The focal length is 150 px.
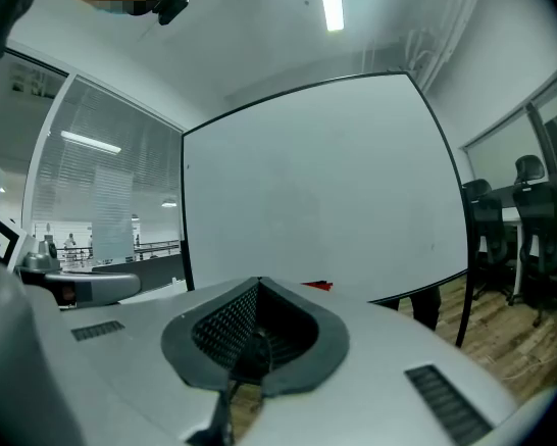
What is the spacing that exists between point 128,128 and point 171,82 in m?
0.874

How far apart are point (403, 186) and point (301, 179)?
336 mm

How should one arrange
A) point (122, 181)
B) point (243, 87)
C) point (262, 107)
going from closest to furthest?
point (262, 107), point (122, 181), point (243, 87)

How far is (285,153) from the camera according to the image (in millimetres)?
501

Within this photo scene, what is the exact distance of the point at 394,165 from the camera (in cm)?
42.5

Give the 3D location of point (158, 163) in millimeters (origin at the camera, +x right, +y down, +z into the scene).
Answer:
(-1081, -521, 1088)

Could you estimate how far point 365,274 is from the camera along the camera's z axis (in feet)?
1.491

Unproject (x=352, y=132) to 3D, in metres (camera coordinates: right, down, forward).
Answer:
(0.258, -0.299, 0.449)

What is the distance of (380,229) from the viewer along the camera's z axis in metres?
0.444

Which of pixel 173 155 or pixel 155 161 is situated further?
pixel 173 155

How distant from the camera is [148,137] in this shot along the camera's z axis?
3.163ft

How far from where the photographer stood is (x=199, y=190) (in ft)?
1.900

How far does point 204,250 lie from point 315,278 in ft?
1.412

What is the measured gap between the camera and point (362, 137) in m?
0.443

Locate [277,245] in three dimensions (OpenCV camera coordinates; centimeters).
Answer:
(-0.1, 7.5, 51.4)

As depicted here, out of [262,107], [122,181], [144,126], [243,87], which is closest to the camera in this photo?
[262,107]

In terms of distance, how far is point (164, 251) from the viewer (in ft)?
3.694

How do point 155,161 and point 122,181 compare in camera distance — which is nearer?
point 122,181

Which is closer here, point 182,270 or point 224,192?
point 224,192

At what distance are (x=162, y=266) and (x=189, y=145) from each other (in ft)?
3.255

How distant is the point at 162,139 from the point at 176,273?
1277 mm

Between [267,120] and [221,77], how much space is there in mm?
2032

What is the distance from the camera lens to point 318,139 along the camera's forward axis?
18.70 inches
